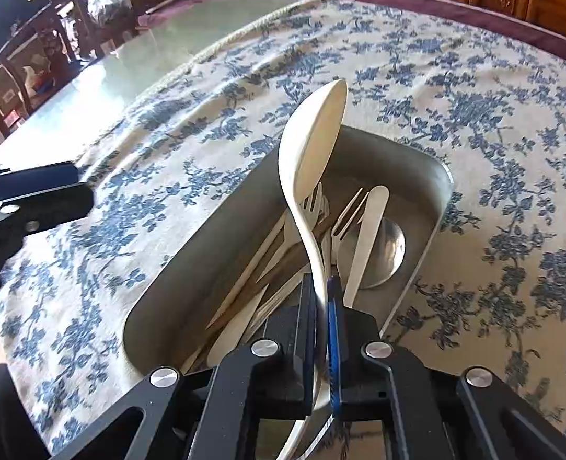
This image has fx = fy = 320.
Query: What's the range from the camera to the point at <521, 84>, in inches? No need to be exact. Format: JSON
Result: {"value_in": 12}
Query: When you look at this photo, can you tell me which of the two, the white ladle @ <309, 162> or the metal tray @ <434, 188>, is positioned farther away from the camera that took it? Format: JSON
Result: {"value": "metal tray"}
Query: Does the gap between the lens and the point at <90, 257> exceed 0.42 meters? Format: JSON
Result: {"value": false}
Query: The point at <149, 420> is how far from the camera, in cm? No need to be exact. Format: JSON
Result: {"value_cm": 6}
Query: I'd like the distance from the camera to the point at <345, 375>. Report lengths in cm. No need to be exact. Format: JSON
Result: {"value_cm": 7}
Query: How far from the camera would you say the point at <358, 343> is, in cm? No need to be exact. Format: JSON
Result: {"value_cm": 9}
